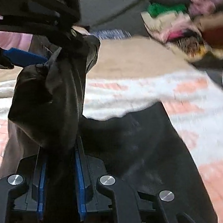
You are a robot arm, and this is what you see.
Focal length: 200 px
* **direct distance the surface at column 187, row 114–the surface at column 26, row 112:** 44.4 centimetres.
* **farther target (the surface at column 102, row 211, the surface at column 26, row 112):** The surface at column 26, row 112.
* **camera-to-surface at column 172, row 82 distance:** 67.6 centimetres.
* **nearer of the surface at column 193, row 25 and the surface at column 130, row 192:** The surface at column 130, row 192.
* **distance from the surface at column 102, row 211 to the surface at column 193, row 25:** 172.2 centimetres.
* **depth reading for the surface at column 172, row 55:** 110.3 centimetres.
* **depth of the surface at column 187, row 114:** 47.1 centimetres.
